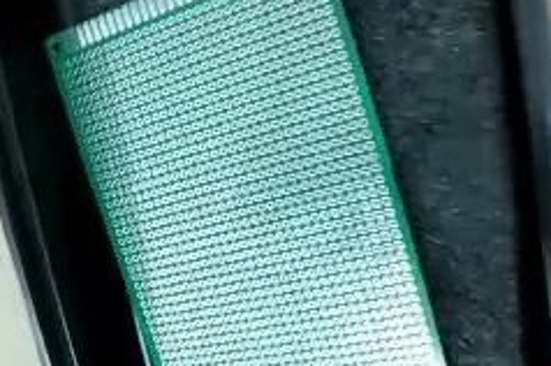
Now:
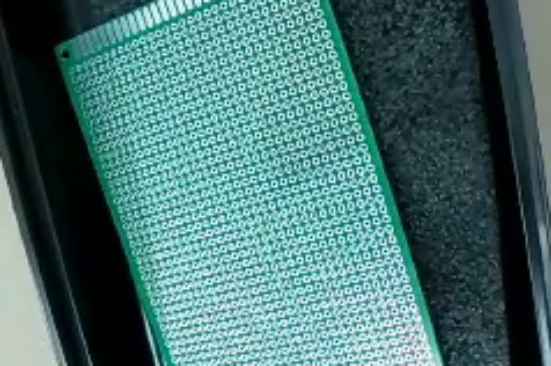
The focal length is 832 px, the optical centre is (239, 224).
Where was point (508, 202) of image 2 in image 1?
[527, 218]
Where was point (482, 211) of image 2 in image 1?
[500, 228]
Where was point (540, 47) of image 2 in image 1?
out of view
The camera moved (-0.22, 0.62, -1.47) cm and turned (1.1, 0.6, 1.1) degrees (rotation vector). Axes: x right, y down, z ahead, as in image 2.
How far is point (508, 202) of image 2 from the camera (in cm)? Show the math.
Same point in image 1: (527, 218)
Lens distortion: too large to triangulate
Estimated depth ≈ 18.5 cm
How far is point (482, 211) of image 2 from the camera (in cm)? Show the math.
Same point in image 1: (500, 228)
Lens distortion: too large to triangulate
Estimated depth ≈ 18.9 cm
